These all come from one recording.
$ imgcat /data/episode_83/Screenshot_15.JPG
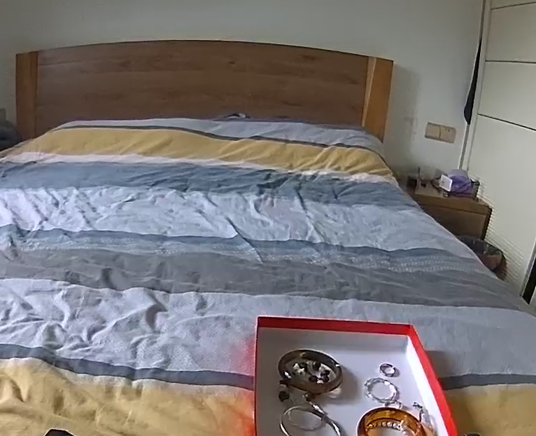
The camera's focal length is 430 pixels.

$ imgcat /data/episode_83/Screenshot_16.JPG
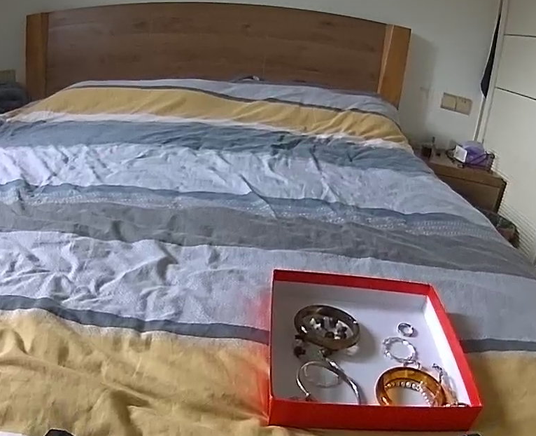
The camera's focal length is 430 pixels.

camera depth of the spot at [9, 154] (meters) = 1.07
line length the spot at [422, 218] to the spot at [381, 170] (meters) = 0.34
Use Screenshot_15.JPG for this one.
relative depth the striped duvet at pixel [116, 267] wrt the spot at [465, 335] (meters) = 0.13
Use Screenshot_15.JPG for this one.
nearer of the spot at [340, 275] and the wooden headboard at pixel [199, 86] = spot at [340, 275]
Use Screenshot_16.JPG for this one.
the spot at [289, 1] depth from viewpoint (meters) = 1.89
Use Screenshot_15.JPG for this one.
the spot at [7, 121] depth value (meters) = 2.00
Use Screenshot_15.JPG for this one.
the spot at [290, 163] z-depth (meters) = 1.63
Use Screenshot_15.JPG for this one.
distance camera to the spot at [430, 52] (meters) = 2.02
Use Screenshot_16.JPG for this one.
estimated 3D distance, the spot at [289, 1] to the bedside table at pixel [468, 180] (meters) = 1.17
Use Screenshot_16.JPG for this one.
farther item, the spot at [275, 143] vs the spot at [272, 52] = spot at [272, 52]
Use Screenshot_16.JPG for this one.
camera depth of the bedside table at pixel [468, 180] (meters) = 1.82
